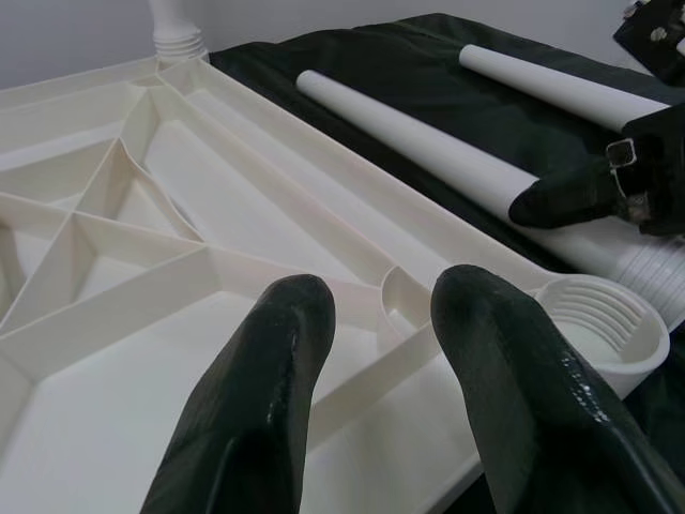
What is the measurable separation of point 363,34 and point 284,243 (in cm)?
46.7

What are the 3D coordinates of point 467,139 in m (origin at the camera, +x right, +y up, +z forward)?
(0.108, 0.105, 0.388)

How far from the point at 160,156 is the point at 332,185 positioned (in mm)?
164

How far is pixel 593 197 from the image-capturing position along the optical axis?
22.5 cm

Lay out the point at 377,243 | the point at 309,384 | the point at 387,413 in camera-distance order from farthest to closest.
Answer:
the point at 377,243 → the point at 387,413 → the point at 309,384

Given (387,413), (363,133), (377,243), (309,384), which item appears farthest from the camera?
(363,133)

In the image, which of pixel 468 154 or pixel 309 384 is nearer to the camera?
pixel 309 384

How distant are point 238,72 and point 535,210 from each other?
399 millimetres

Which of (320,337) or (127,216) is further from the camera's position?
(127,216)

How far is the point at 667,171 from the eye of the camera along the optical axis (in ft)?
0.66

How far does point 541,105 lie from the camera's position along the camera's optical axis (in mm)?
432

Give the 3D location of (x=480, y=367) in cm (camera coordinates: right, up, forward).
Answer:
(2.4, -2.0, 7.9)

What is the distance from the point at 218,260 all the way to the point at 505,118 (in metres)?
0.31

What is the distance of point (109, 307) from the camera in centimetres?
21.5

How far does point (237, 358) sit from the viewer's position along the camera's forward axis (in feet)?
0.21

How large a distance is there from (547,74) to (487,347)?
0.44 m

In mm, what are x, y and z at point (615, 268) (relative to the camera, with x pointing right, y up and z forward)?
(144, -6, 231)

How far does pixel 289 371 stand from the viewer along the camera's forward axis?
0.06m

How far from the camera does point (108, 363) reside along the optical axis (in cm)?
21.2

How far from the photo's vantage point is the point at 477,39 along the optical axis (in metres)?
0.62

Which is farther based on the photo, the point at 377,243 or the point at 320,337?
the point at 377,243

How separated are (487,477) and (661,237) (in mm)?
201

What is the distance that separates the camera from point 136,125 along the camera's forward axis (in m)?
0.38
